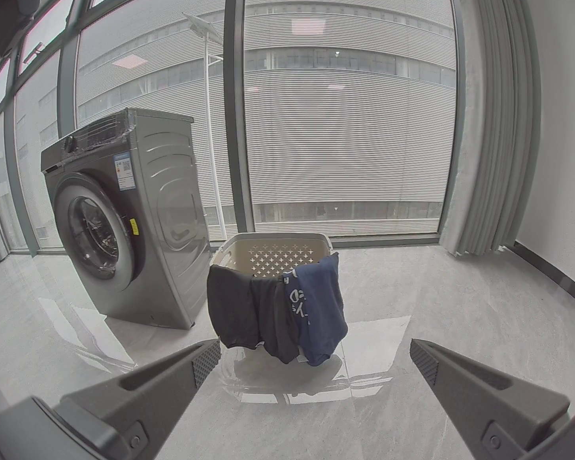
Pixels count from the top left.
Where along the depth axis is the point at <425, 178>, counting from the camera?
It's 1231 mm away.
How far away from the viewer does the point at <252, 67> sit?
It's roughly 1029 mm from the lens.
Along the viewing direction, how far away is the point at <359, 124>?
Its depth is about 1134 mm.
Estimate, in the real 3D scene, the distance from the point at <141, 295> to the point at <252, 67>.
The distance is about 1295 mm.
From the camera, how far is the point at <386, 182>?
The depth is 1266 mm.
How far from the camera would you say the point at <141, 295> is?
702 mm from the camera.
